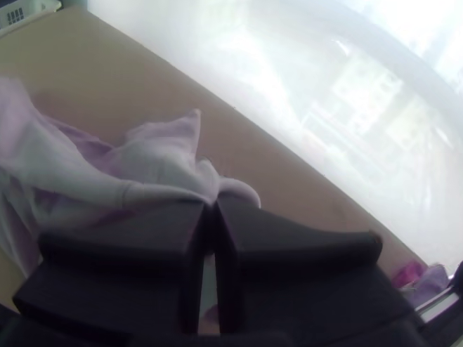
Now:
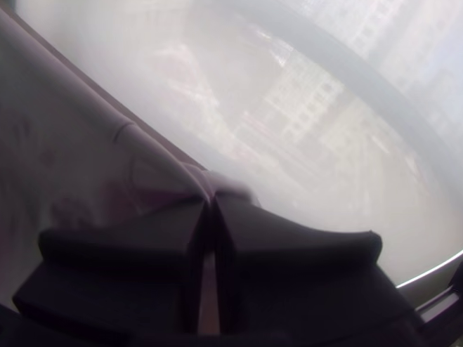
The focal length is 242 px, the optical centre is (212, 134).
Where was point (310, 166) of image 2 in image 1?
[380, 159]
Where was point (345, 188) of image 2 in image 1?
[408, 180]
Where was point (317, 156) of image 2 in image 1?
[386, 150]
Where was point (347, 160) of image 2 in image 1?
[411, 154]
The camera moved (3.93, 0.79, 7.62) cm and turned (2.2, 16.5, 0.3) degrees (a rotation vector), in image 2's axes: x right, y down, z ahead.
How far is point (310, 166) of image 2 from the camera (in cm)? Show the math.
In image 1: (380, 159)
Lens distortion: too large to triangulate
Depth by eye ≈ 45.4 cm
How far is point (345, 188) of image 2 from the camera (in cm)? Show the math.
In image 1: (408, 180)
Lens distortion: too large to triangulate
Depth by eye ≈ 45.2 cm
